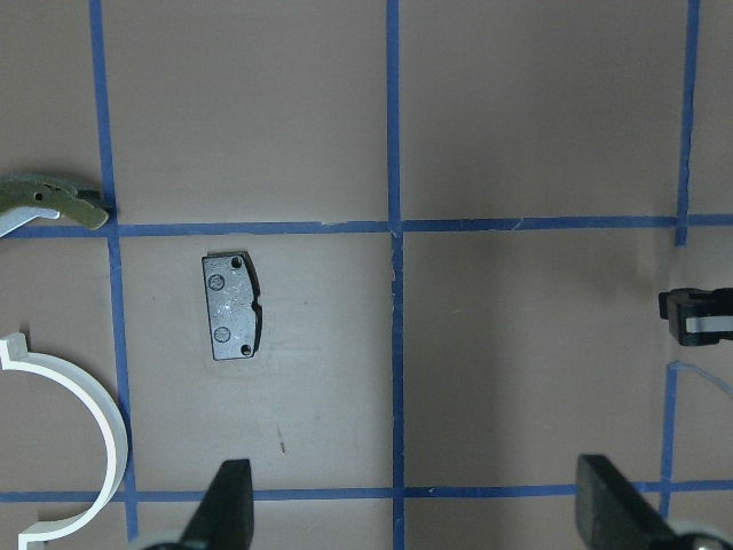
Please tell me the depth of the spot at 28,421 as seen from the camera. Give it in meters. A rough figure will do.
0.47 meters or so.
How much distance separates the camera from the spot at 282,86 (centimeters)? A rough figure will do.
It's roughly 43 centimeters from the lens.
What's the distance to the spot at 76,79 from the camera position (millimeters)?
The depth is 433 millimeters.
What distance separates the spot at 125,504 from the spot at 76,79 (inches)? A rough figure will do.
About 15 inches.
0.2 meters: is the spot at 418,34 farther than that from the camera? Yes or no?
Yes.
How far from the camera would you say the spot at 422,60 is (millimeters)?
I'd estimate 432 millimeters.
